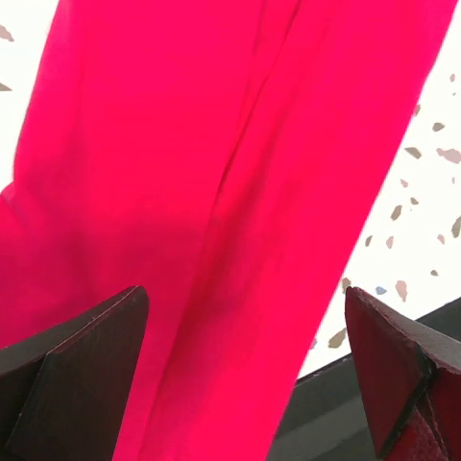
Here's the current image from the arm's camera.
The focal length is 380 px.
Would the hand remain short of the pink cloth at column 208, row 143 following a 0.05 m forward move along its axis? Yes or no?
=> yes
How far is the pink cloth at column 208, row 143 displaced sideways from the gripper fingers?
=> It comes to 23 mm left.
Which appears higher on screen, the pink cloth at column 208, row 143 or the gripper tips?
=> In the photo, the pink cloth at column 208, row 143 appears higher than the gripper tips.
